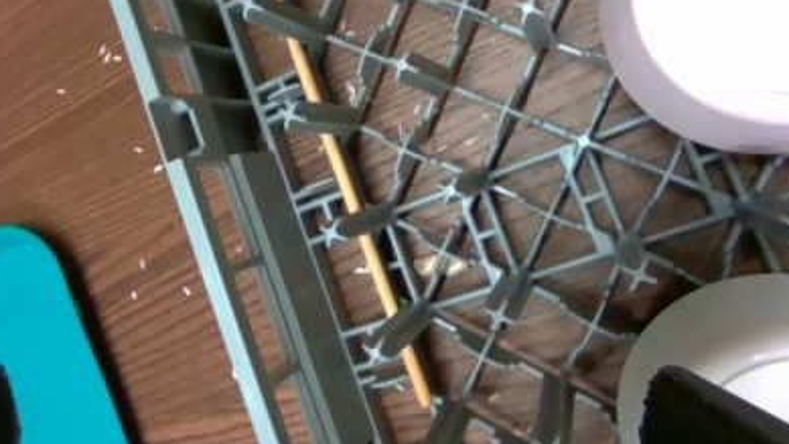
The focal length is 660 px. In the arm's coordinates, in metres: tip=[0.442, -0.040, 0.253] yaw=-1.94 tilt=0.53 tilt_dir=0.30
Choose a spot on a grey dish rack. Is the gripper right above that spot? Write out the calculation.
Grey dish rack: at (542, 250)
Where the gripper would land: (501, 223)
Offset right in the picture: about 0.020 m
Offset up in the picture: about -0.013 m
Picture right, in the arm's axes = (cos(yaw), sin(yaw)) = (cos(-1.94), sin(-1.94)) = (-0.361, -0.933)
Picture up, in the arm's axes = (-sin(yaw), cos(yaw)) = (0.933, -0.361)
Move = offset right * picture right + offset up * picture up = 0.020 * (-0.361, -0.933) + (-0.013) * (0.933, -0.361) = (-0.019, -0.014) m
Target = tip + move = (0.442, -0.040) + (-0.019, -0.014) = (0.423, -0.054) m
Length of the move = sqrt((-0.019)^2 + (-0.014)^2) = 0.024 m
Lined up (within 0.02 m)? 0.024 >= 0.02, so no
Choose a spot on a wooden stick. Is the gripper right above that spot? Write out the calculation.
Wooden stick: at (303, 59)
Where the gripper would land: (501, 223)
Offset right in the picture: about -0.100 m
Offset up in the picture: about 0.083 m
Picture right, in the arm's axes = (cos(yaw), sin(yaw)) = (cos(-1.94), sin(-1.94)) = (-0.361, -0.933)
Picture up, in the arm's axes = (-sin(yaw), cos(yaw)) = (0.933, -0.361)
Move = offset right * picture right + offset up * picture up = -0.100 * (-0.361, -0.933) + 0.083 * (0.933, -0.361) = (0.114, 0.063) m
Target = tip + move = (0.442, -0.040) + (0.114, 0.063) = (0.556, 0.023) m
Length of the move = sqrt(0.114^2 + 0.063^2) = 0.130 m
Lined up (within 0.02 m)? 0.130 >= 0.02, so no
